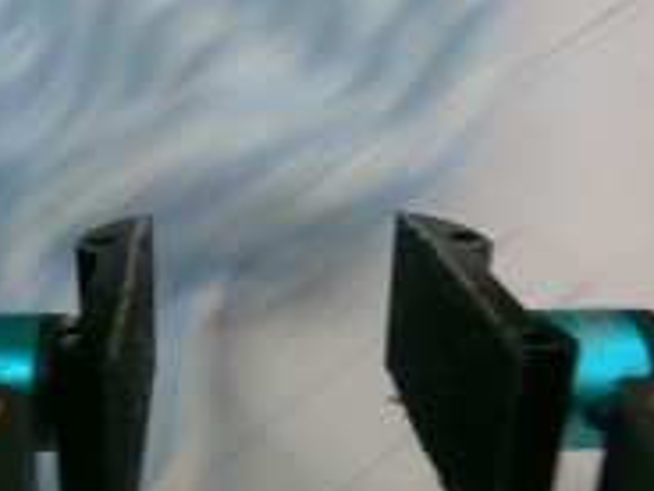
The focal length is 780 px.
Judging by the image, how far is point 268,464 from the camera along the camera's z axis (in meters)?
0.15

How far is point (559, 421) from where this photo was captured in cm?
7.6

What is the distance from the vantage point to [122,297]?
0.256ft

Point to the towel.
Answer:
[154,55]

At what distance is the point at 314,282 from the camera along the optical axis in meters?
0.17

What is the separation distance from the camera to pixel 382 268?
0.18m

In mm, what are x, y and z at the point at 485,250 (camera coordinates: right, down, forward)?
(18, 1, 97)

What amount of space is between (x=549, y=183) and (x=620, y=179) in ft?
0.05

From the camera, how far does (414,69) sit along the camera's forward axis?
21.3cm

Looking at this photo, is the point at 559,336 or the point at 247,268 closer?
the point at 559,336

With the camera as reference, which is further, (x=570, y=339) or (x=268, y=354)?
(x=268, y=354)

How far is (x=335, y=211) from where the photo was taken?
181 mm

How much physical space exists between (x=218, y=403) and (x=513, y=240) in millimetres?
75

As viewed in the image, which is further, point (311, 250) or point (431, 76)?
point (431, 76)

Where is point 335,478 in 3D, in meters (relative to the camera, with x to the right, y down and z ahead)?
(0.001, 0.043, 0.146)

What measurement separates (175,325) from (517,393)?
10.3 cm

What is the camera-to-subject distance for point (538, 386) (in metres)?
0.07

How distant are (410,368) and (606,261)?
0.09 m
